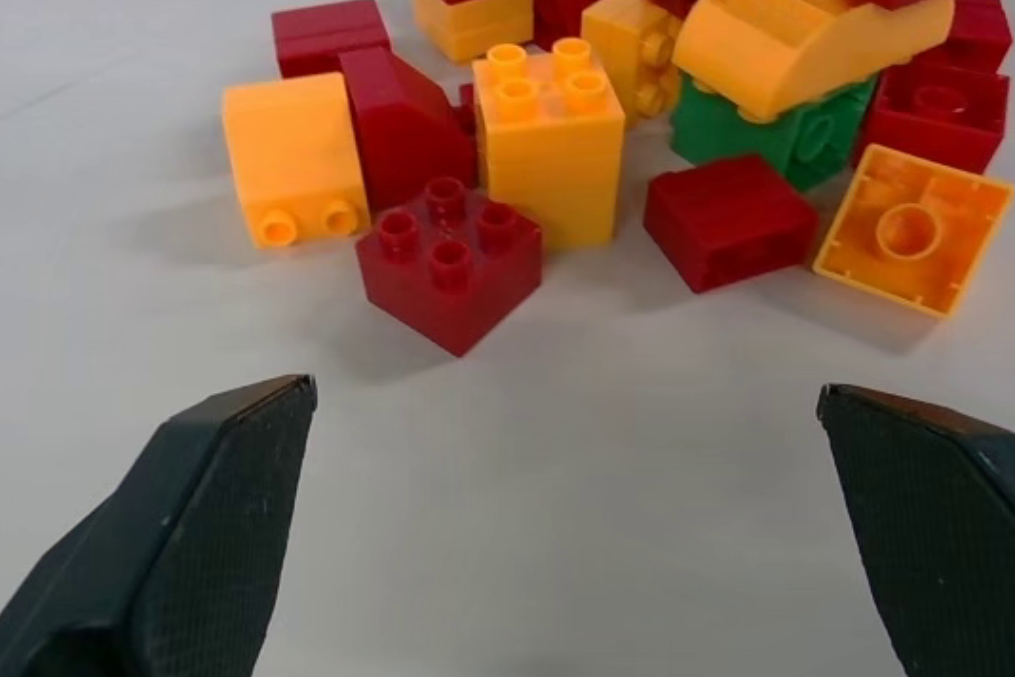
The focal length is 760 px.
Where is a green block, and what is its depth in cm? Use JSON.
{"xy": [808, 141], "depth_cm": 18.6}
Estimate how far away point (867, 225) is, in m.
0.175
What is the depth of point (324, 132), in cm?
18.6
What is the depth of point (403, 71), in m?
0.199
